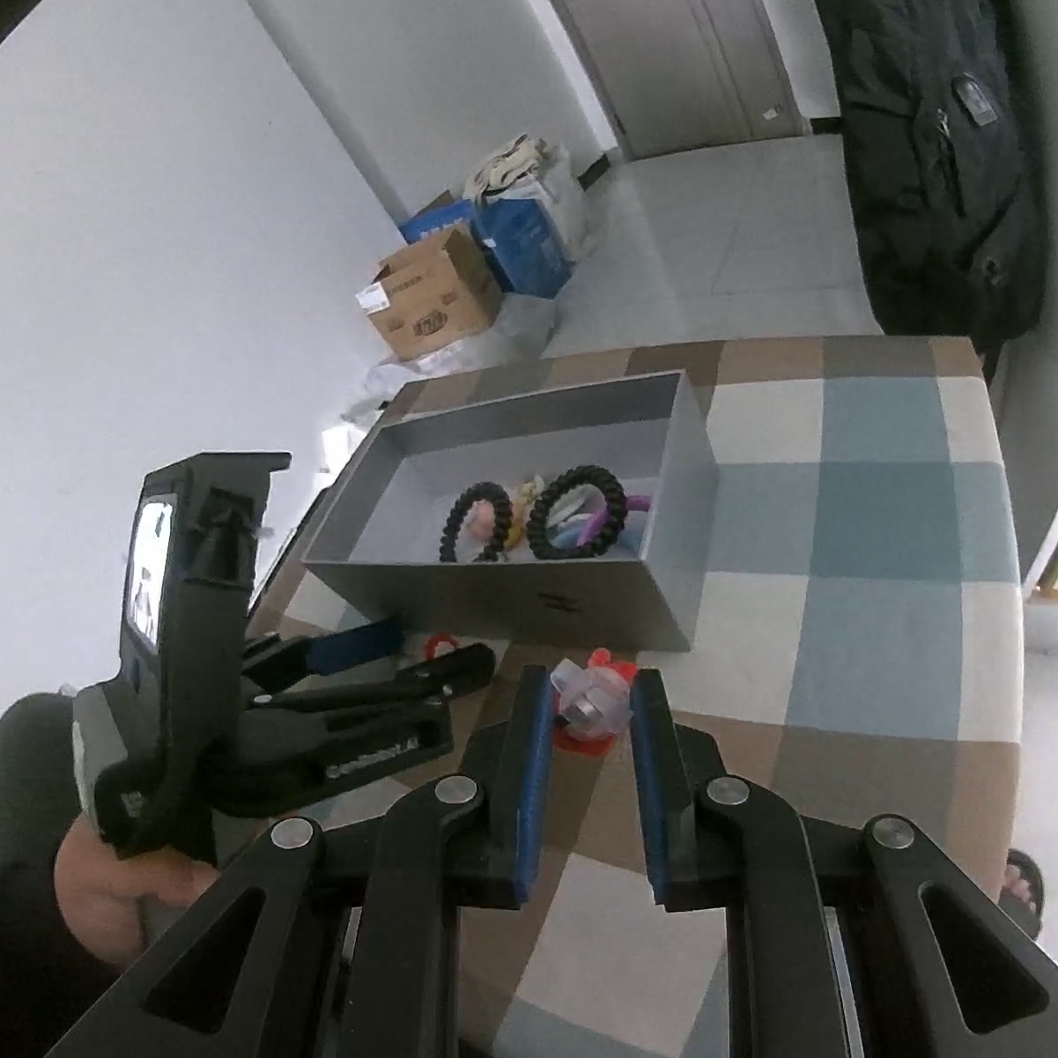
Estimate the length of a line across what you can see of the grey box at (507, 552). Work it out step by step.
Actual size ≈ 11.4 cm
Endpoints: (500, 637), (520, 396)
Apparent size = sqrt((520 - 500)^2 + (637 - 396)^2) = 242 px
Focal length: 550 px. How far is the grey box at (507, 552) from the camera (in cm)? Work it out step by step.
Depth = focal length * actual size / apparent size = 550 * 11.4 / 242 = 25.9 cm
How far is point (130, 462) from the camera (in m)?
0.741
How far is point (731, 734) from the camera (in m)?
0.182
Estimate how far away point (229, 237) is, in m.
0.816
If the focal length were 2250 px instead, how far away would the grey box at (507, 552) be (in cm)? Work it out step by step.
Depth = focal length * actual size / apparent size = 2250 * 11.4 / 242 = 106.0 cm
